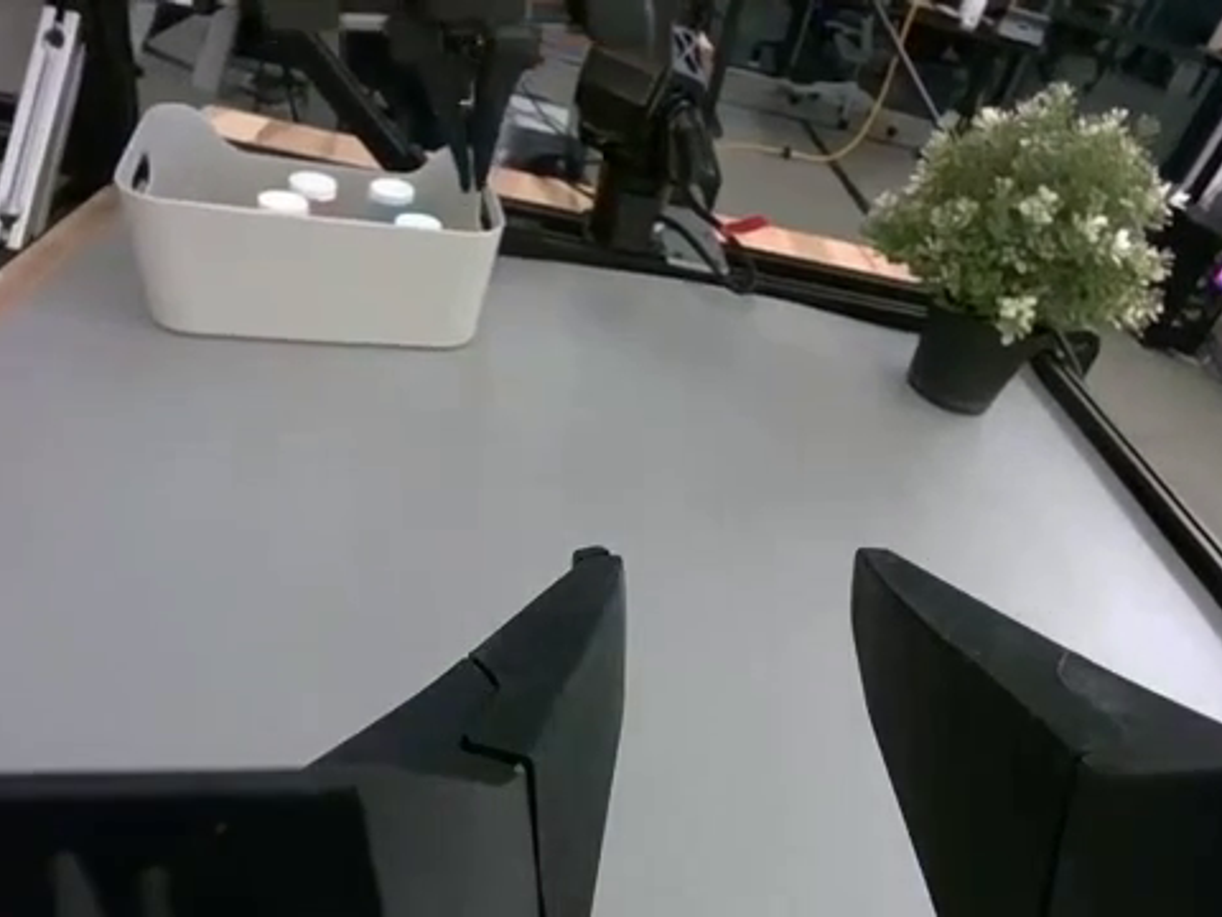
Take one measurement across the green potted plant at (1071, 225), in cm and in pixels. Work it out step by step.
Actual span ≈ 15.7 cm
Edges: (923, 285), (1166, 188)
Apparent span = √((1166 − 923)² + (285 − 188)²) = 262 px
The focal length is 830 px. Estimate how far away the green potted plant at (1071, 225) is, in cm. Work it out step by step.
Depth = focal length × actual span ÷ apparent span = 830 × 15.7 ÷ 262 = 49.7 cm
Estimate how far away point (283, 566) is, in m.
0.35
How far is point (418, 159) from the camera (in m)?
0.58
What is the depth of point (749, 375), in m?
0.57
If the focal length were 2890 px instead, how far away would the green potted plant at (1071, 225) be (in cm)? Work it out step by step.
Depth = focal length × actual span ÷ apparent span = 2890 × 15.7 ÷ 262 = 173.2 cm
